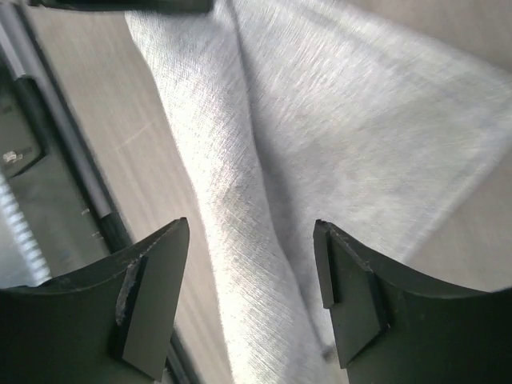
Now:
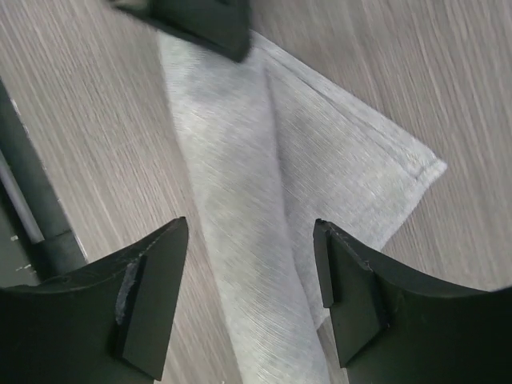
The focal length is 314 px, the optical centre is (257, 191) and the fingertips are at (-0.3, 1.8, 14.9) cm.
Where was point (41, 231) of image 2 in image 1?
[109, 205]
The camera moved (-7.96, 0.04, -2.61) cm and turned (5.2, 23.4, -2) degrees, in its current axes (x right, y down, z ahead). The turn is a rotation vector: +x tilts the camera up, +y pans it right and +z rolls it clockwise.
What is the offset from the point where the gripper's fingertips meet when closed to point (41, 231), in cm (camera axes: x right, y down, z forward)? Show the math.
Same point in image 1: (109, 205)
Lens distortion: small
With the camera's turn undone = (109, 205) rotated by (-5.2, -23.4, 2) degrees = (-104, 235)
Disparity in x = -104 − 41 = -145 px
Pixels from centre = -104 − 257 = -361 px
Depth = (focal length × move right − pixels from centre × move ahead) / disparity = (314 × (-7.96) − (-361) × (-2.61)) / (-145) = (-2499.44 − 942.21) / (-145) = -3441.65 / (-145) = 23.7 cm
Right of the camera ≈ -16.5 cm
Down from the camera ≈ 3.1 cm
From the fingertips = (right, down, depth) − fingertips = (-16.5, 3.1, 23.7) − (-0.3, 1.8, 14.9) = (-16.2, 1.3, 8.8) cm
Would the fingertips close on that exact spot? no
